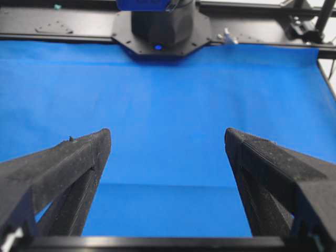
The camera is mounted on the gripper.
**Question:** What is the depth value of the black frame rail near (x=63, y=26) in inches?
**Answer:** 28.3 in

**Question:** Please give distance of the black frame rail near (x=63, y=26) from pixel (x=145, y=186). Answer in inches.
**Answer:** 17.1 in

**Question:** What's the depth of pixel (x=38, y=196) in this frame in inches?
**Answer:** 3.7 in

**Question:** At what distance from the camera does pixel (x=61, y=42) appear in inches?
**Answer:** 26.2 in

